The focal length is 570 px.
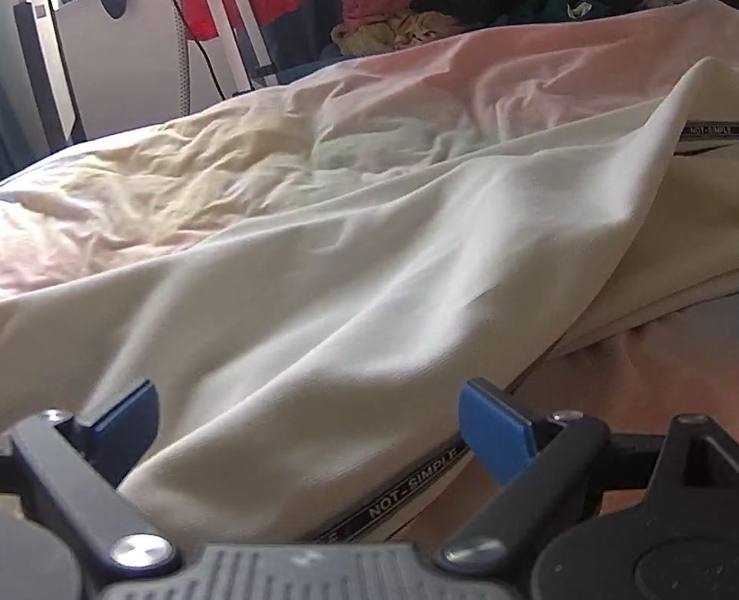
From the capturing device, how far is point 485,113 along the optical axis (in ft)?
1.650

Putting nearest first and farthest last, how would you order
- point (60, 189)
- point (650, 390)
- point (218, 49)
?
point (650, 390)
point (60, 189)
point (218, 49)

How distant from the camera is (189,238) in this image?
0.471 metres

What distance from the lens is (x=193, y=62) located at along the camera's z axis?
1.197m

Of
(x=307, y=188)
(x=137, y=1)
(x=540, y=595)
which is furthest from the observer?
(x=137, y=1)

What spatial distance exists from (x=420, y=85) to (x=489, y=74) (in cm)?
7.1

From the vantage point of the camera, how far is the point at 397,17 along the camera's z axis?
124.2 centimetres

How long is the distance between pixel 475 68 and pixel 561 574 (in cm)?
55.3

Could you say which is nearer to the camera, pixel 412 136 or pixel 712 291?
pixel 712 291

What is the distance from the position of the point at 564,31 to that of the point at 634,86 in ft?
0.345

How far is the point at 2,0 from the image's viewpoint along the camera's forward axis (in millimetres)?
1384

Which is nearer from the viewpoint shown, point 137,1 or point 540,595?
point 540,595

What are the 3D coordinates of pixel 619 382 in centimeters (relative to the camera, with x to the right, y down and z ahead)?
(12.2, 4.2, 25.8)

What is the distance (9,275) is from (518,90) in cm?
51.8

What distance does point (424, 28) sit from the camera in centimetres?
111.4

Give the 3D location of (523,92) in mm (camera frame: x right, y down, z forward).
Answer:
(149, -192, 503)

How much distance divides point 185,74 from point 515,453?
48.53 inches

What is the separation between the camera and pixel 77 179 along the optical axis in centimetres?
57.7

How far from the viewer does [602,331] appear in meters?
0.279

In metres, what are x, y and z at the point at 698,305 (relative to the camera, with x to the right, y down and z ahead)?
(0.182, 0.007, 0.279)

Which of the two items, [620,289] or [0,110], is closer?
[620,289]

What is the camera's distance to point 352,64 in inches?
24.38

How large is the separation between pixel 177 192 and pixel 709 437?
1.759 feet
